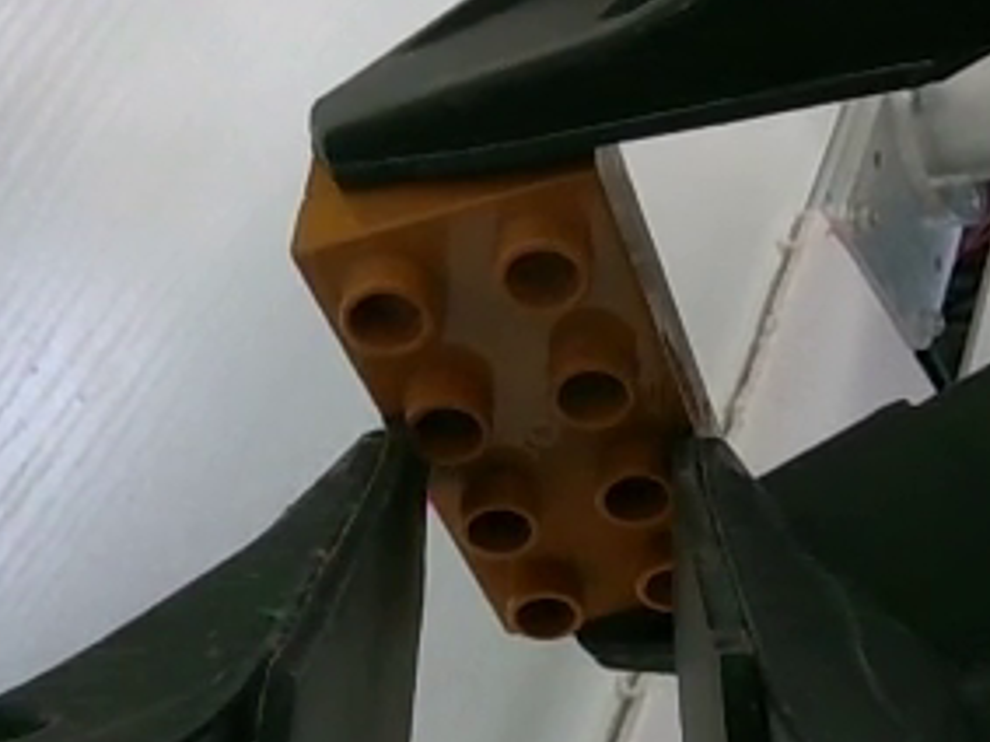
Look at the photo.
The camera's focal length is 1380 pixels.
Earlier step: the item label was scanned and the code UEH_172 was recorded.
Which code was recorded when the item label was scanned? UEH_172
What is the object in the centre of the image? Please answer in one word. Brick
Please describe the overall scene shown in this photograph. A toy building block with hollow round studs is held among several dark gripper fingers. Behind it is a pale surface, and part of a metal bracket is visible at the right side of the view.
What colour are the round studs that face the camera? Orange-brown
